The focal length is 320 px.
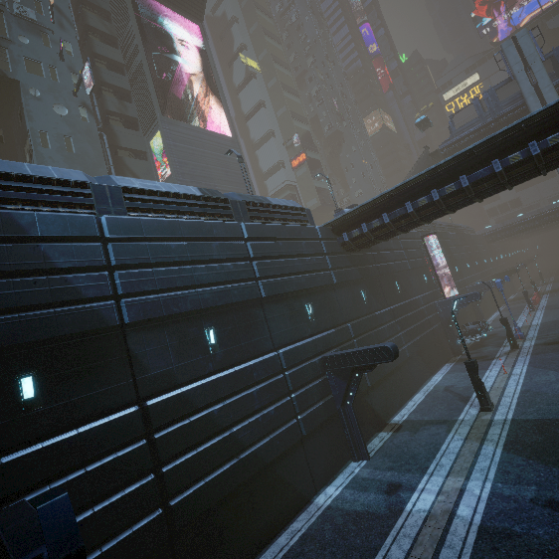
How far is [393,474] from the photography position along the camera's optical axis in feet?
42.0

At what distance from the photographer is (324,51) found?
2818 inches

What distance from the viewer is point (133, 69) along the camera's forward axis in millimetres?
29360

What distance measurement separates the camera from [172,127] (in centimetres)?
2830

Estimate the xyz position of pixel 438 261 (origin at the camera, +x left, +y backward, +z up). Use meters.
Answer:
(-16.58, -33.79, 1.93)

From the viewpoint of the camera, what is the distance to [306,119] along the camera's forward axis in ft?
199

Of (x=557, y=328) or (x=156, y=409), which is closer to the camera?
(x=156, y=409)

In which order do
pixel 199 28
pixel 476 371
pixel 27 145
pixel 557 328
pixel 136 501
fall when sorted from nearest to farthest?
pixel 136 501, pixel 476 371, pixel 27 145, pixel 557 328, pixel 199 28

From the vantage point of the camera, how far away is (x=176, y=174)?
27.0 m

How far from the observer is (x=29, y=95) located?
2180cm

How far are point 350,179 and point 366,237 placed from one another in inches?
2134

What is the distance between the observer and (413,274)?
92.5 ft

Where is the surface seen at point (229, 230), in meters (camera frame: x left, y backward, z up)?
(2.19, -13.75, 2.13)

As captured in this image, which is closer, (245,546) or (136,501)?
(136,501)

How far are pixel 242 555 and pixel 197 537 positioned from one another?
6.11 ft

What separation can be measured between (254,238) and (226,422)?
311 inches

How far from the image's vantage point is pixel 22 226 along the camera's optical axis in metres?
8.36

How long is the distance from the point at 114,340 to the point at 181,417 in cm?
314

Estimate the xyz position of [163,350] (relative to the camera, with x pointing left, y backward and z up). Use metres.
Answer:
(3.79, -10.28, -2.32)

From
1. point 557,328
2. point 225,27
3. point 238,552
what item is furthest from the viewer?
point 225,27

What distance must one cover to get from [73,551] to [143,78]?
3413cm

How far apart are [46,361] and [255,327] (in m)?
7.29

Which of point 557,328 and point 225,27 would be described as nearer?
point 557,328
